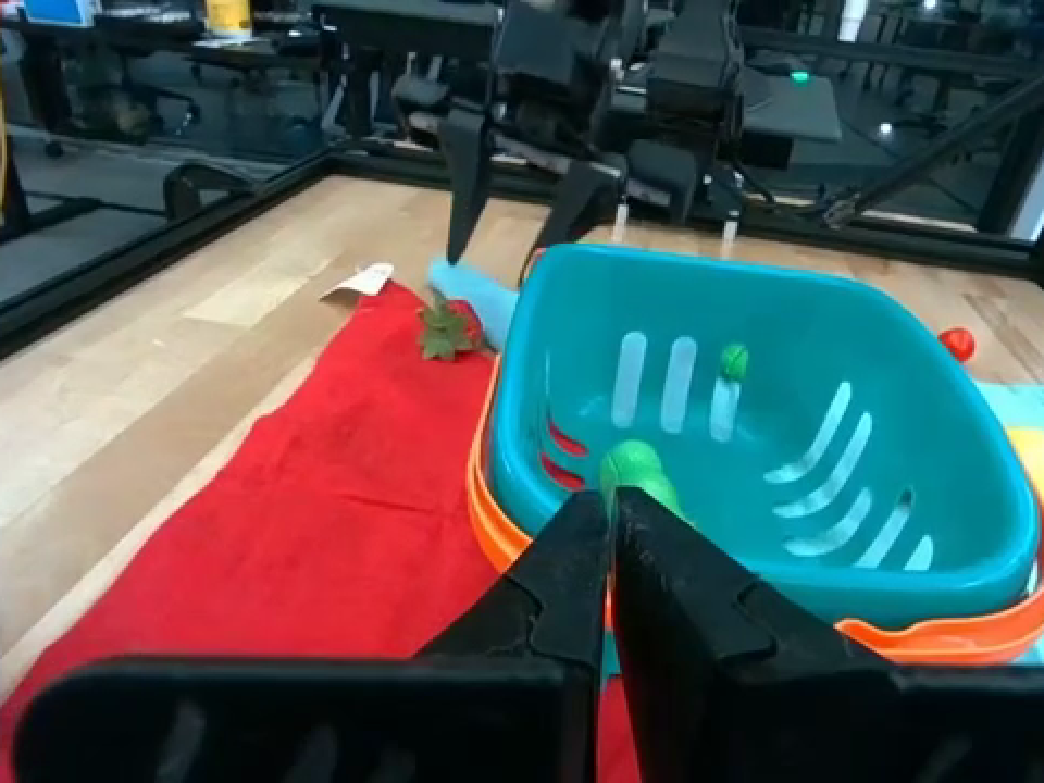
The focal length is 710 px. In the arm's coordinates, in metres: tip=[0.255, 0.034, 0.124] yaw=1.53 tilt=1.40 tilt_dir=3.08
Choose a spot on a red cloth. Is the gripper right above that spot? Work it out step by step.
Red cloth: at (316, 557)
Spot straight below the gripper: below the image
Error right in the image ≈ -0.086 m
Error up in the image ≈ 0.121 m
Image right, in the arm's axes = (cos(yaw), sin(yaw)) = (cos(1.53), sin(1.53)) = (0.041, 0.999)
Image up, in the arm's axes = (-sin(yaw), cos(yaw)) = (-0.999, 0.041)
Move = error right × image right + error up × image up = -0.086 × (0.041, 0.999) + 0.121 × (-0.999, 0.041) = (-0.124, -0.081) m
Goal = tip + move = (0.255, 0.034) + (-0.124, -0.081) = (0.131, -0.047) m
Length of the move = √((-0.124)² + (-0.081)²) = 0.148 m
Lined up (within 0.02 m)? 0.148 ≥ 0.02, so no
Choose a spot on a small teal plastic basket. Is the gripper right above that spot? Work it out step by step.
Small teal plastic basket: at (844, 470)
Spot straight below the gripper: below the image
Error right in the image ≈ 0.136 m
Error up in the image ≈ 0.173 m
Image right, in the arm's axes = (cos(yaw), sin(yaw)) = (cos(1.53), sin(1.53)) = (0.041, 0.999)
Image up, in the arm's axes = (-sin(yaw), cos(yaw)) = (-0.999, 0.041)
Move = error right × image right + error up × image up = 0.136 × (0.041, 0.999) + 0.173 × (-0.999, 0.041) = (-0.167, 0.143) m
Goal = tip + move = (0.255, 0.034) + (-0.167, 0.143) = (0.088, 0.177) m
Length of the move = √((-0.167)² + 0.143²) = 0.220 m
Lined up (within 0.02 m)? 0.220 ≥ 0.02, so no
